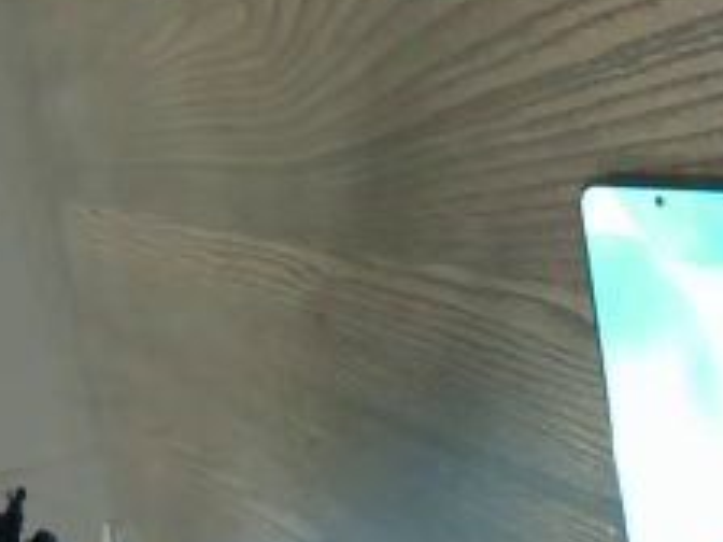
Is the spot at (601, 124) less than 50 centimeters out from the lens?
Yes.
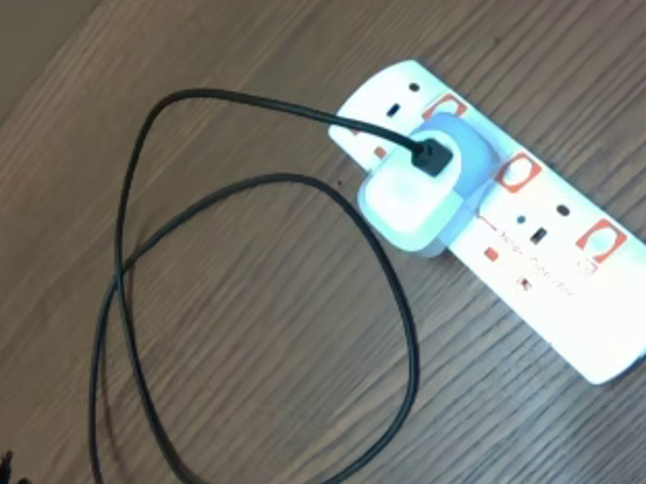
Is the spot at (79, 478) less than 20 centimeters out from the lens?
No.
